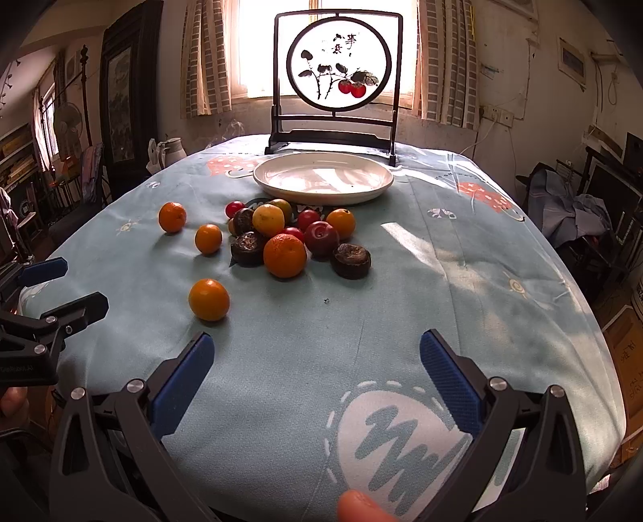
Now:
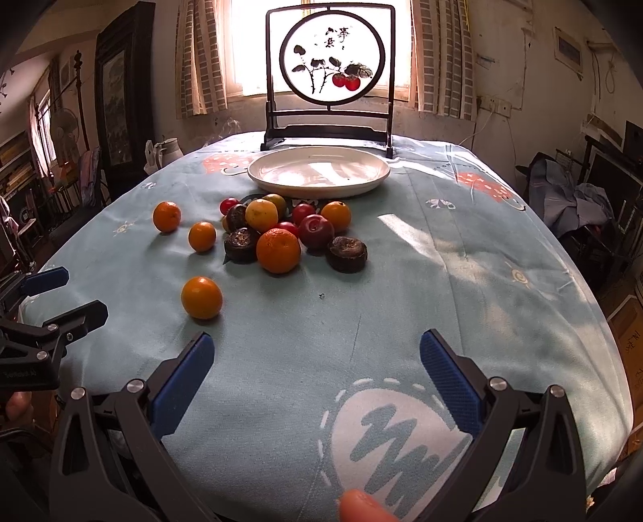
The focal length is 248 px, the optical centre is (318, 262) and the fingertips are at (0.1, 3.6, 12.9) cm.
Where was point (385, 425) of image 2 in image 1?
[387, 425]
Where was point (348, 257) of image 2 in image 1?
[352, 264]
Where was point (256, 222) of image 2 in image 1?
[263, 227]
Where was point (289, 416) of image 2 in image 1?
[295, 416]
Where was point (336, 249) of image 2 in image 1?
[341, 256]
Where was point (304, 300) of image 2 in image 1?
[309, 305]
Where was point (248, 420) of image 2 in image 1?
[256, 419]
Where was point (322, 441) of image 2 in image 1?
[328, 439]
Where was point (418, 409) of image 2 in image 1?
[418, 410]
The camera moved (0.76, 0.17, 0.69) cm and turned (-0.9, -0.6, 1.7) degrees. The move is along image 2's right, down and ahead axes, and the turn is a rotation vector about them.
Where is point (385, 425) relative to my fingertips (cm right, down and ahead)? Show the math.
In image 1: (387, 425)
Lens distortion: too large to triangulate
Depth ≈ 11.8 cm
Right of the camera ≈ 3.9 cm
Down from the camera ≈ 9.5 cm
Offset = (right, down, depth) - fingertips = (3.9, 9.5, 11.8) - (0.1, 3.6, 12.9) = (3.8, 5.9, -1.1) cm
Between the fingers? no
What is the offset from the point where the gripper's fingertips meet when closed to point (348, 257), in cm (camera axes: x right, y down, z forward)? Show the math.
In image 1: (352, 264)
Lens distortion: small
Without the rotation = (352, 264) rotated by (0.9, 0.6, -1.7) degrees = (355, 259)
Disparity in x = 355 - 348 = 7 px, too small to triangulate
Depth ≈ 23.7 cm
Right of the camera = (x - centre x) * depth / focal length = (348 - 318) * 23.7 / 248 = 2.9 cm
Down from the camera = (y - centre y) * depth / focal length = (257 - 262) * 23.7 / 248 = -0.5 cm
Offset = (right, down, depth) - fingertips = (2.9, -0.5, 23.7) - (0.1, 3.6, 12.9) = (2.8, -4.1, 10.8) cm
Between the fingers? no
